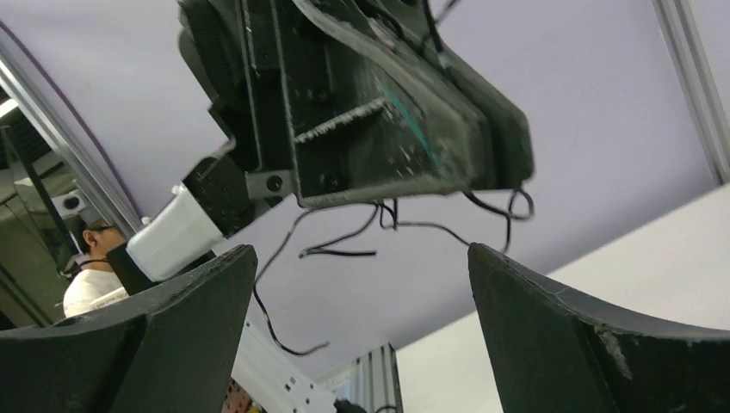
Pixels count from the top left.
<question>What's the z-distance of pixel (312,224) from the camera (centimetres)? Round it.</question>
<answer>Somewhere near 73 cm.</answer>
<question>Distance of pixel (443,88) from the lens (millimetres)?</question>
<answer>I'd say 75 mm.</answer>
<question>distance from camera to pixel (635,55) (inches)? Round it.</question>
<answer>Depth: 25 in.</answer>
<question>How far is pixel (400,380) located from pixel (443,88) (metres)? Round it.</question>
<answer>Approximately 0.69 m.</answer>
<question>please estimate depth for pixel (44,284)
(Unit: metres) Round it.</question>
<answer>3.41 m or so.</answer>
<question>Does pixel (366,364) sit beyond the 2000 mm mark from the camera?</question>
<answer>Nope.</answer>
